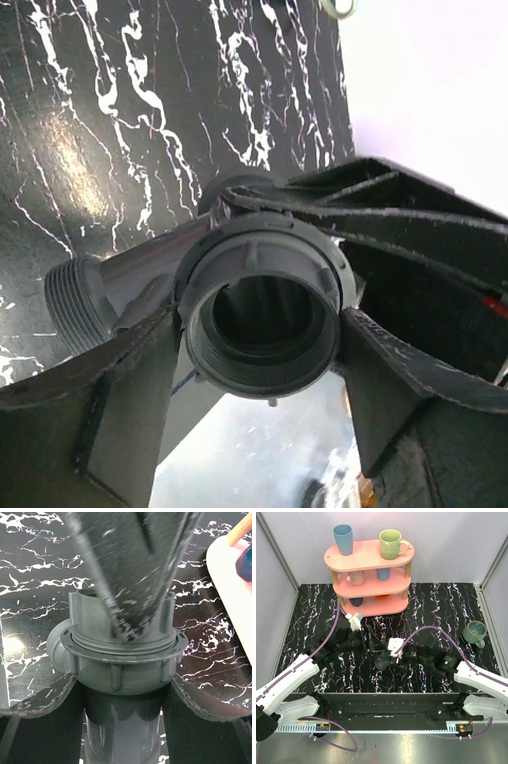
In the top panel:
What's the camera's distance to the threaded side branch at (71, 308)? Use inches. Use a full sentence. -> From the viewpoint of this photo, the threaded side branch at (71, 308) is 7.1 in away.
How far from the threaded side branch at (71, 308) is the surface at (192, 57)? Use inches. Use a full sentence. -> The straight-line distance between the surface at (192, 57) and the threaded side branch at (71, 308) is 12.4 in.
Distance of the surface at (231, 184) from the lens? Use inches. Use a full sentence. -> The camera sees the surface at (231, 184) at a depth of 8.5 in.
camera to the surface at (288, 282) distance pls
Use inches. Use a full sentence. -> The distance from the camera to the surface at (288, 282) is 6.1 in.
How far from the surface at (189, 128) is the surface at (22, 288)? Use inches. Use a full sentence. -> Taking depth into account, the surface at (22, 288) and the surface at (189, 128) are 8.5 in apart.
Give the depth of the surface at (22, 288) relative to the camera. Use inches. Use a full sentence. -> Along the camera's viewing axis, the surface at (22, 288) is 12.0 in out.
